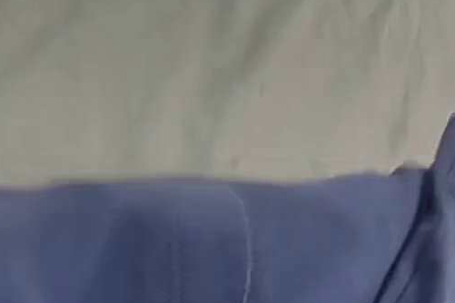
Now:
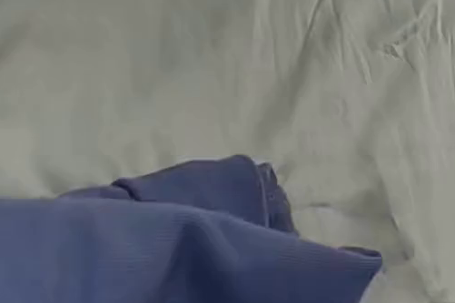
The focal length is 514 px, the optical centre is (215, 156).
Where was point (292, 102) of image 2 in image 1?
[406, 135]
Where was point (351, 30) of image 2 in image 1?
[430, 89]
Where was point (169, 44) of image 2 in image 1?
[347, 93]
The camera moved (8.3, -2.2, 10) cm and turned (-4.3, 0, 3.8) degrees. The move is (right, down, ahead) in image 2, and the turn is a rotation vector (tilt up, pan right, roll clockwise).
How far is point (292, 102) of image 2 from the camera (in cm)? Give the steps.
Match in image 1: (406, 135)
Lens distortion: too large to triangulate
Estimated depth: about 19.1 cm
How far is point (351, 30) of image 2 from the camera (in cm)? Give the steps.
Match in image 1: (430, 89)
Lens distortion: too large to triangulate
Estimated depth: about 24.1 cm
